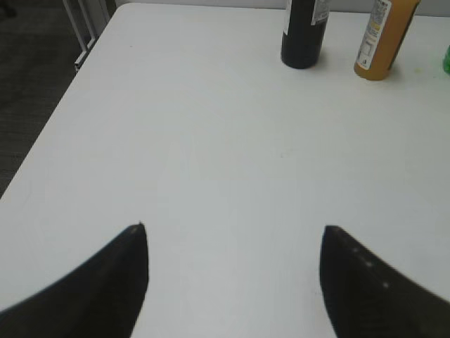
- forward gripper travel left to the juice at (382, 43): 16 in
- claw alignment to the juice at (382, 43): 8 in to the right / 2 in up
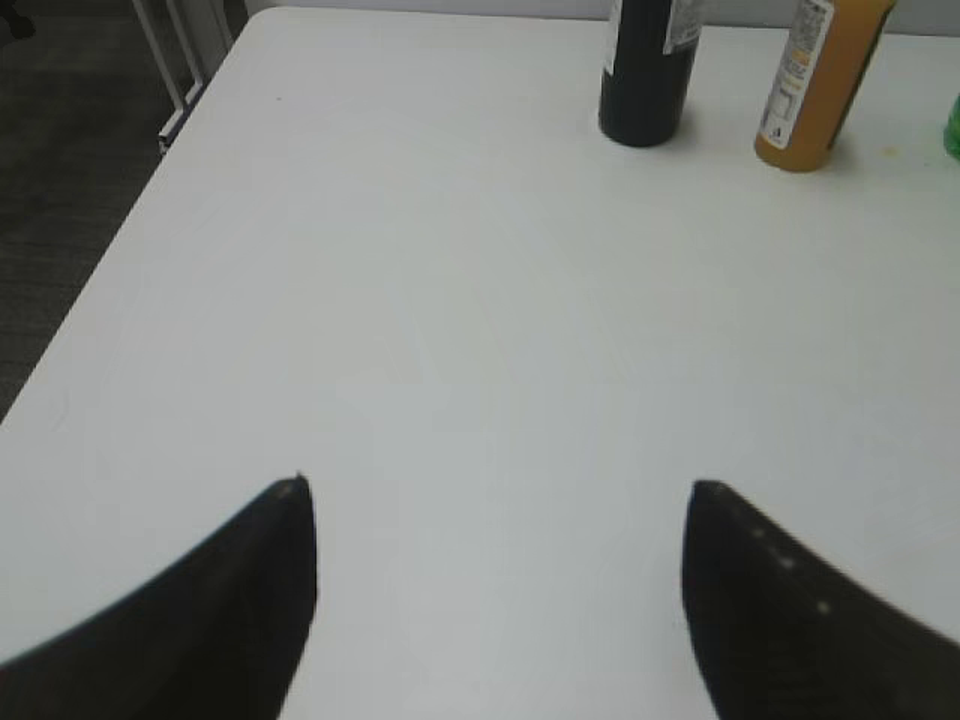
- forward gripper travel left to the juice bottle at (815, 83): 15 in
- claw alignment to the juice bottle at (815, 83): 8 in to the right / 2 in up
